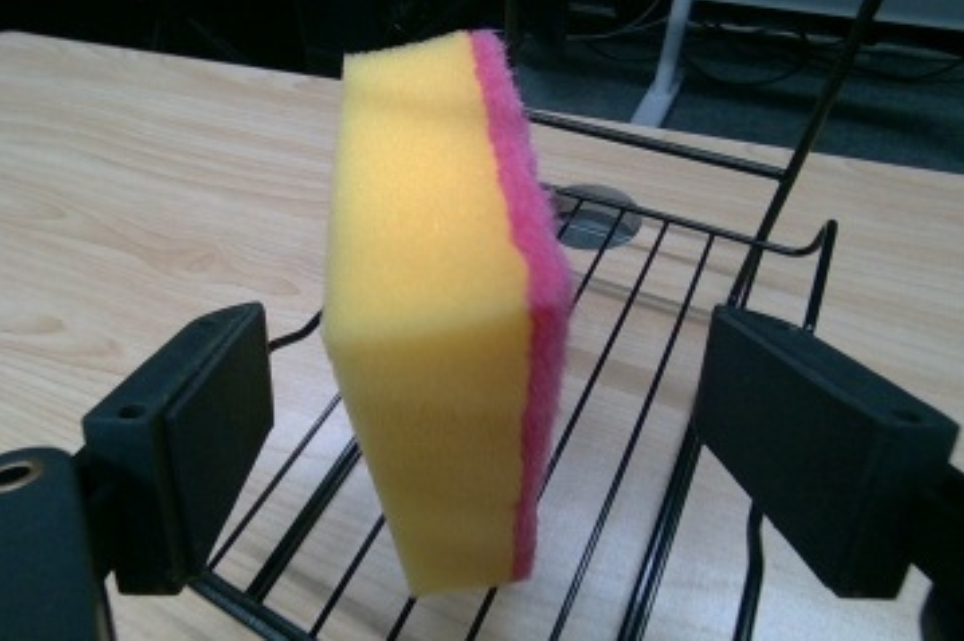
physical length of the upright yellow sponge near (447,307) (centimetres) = 11.8
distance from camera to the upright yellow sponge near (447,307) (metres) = 0.067
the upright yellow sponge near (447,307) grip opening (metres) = 0.029
